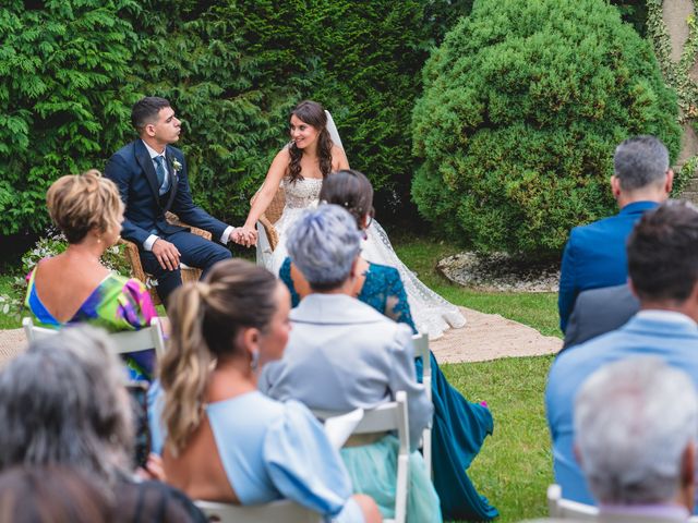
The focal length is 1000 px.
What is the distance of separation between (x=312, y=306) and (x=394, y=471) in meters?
0.63

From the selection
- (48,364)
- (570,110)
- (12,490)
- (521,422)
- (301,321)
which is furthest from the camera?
(570,110)

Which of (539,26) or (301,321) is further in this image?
(539,26)

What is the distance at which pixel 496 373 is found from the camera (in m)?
6.61

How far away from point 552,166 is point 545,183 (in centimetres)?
24

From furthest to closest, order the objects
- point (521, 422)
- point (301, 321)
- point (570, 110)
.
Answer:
point (570, 110), point (521, 422), point (301, 321)

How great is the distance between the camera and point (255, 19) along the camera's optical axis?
10.2m

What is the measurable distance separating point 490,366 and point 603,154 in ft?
9.46

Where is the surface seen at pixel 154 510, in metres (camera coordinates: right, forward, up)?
(-0.37, 1.89, -0.47)

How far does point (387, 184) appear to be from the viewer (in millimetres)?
11602

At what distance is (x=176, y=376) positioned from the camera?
2.58m

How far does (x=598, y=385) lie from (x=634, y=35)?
800 centimetres

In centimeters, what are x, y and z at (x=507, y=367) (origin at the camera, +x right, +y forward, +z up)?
(107, 670, -71)

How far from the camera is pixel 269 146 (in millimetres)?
10477

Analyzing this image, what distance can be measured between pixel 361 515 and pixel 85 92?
7.59 metres

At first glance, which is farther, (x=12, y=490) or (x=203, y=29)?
(x=203, y=29)

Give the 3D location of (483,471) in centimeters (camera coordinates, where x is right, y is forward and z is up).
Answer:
(67, 496, -104)

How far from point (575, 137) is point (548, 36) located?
925 millimetres

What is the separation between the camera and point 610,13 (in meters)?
9.05

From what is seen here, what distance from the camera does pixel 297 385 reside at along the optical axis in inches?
127

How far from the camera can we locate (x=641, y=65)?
899cm

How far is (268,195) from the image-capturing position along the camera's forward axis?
738 cm
